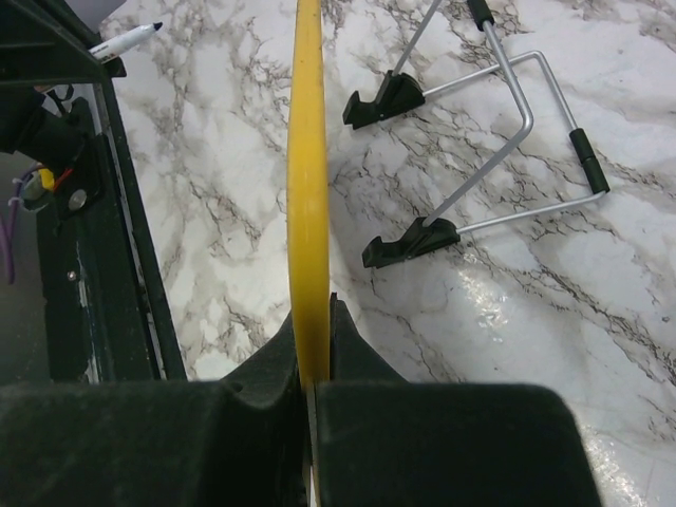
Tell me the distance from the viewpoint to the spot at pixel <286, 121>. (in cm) Roughly 43.2 cm
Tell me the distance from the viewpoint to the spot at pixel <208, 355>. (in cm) Roughly 37.2 cm
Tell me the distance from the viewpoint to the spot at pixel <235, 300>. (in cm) Roughly 38.1 cm
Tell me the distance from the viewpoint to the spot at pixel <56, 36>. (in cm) Roughly 25.9 cm
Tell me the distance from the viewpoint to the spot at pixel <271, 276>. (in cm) Roughly 37.5 cm
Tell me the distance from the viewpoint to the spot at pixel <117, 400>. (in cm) Roughly 3.3 cm
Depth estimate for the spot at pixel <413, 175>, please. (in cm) Roughly 35.5 cm
